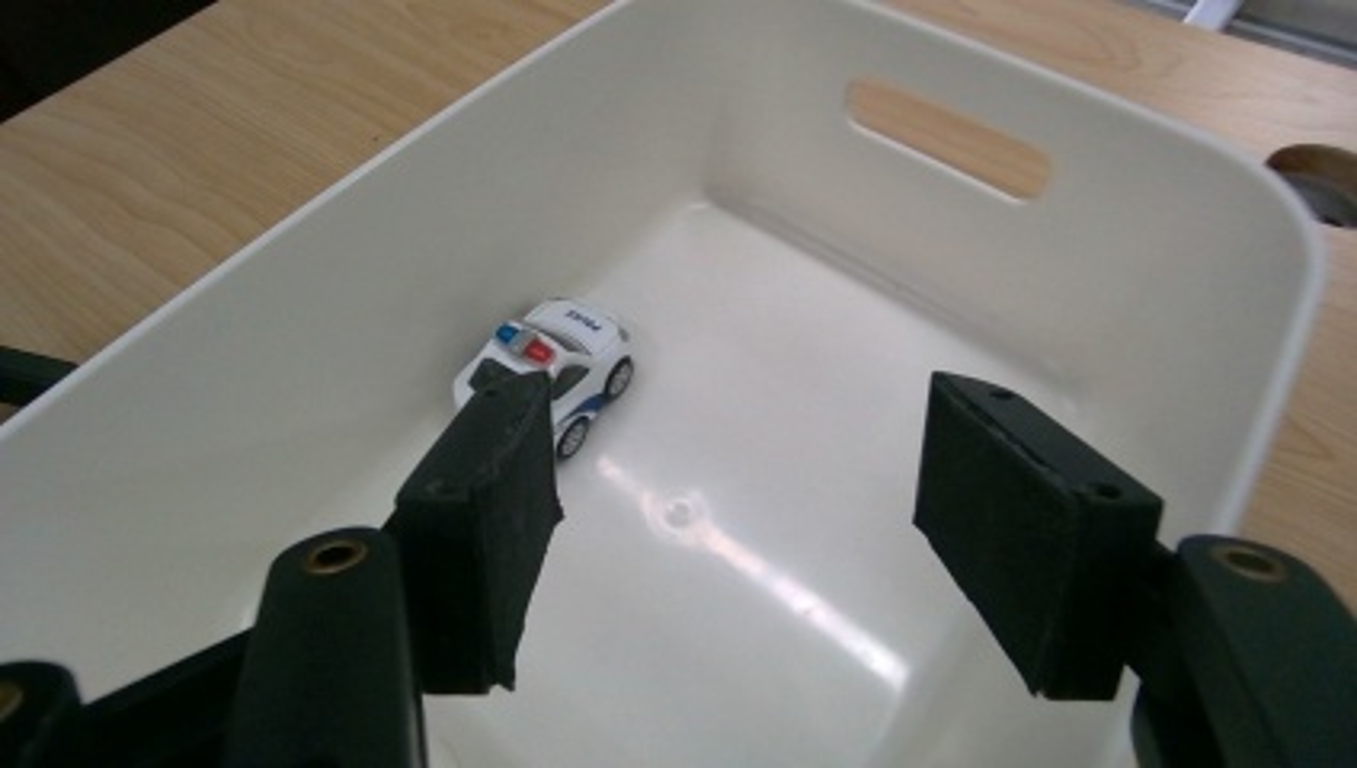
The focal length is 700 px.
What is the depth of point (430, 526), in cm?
6.9
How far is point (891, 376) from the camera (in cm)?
24.9
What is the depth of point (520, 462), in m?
0.082
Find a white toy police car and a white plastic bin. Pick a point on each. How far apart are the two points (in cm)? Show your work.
White toy police car: at (568, 344), depth ≈ 23.3 cm
White plastic bin: at (657, 180), depth ≈ 27.4 cm
Offset in the image plane ≈ 7.3 cm
Depth offset = 27.4 − 23.3 = 4.1 cm
Total distance = √(offset in the image plane² + depth offset²) = √(7.3² + 4.1²) = 8.4 cm
